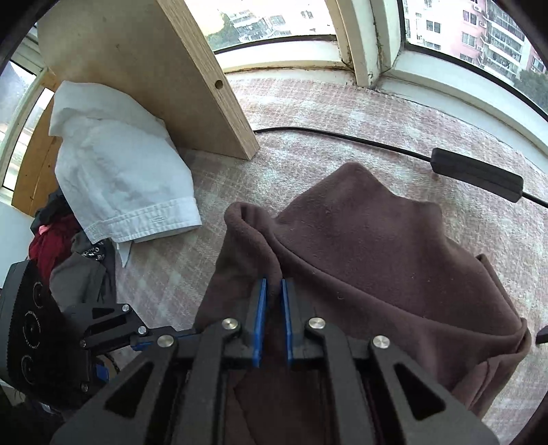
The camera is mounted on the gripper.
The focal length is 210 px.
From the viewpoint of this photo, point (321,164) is 156 millimetres away.
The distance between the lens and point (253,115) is 200 millimetres.
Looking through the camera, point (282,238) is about 137 millimetres away.
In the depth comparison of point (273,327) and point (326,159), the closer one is point (273,327).
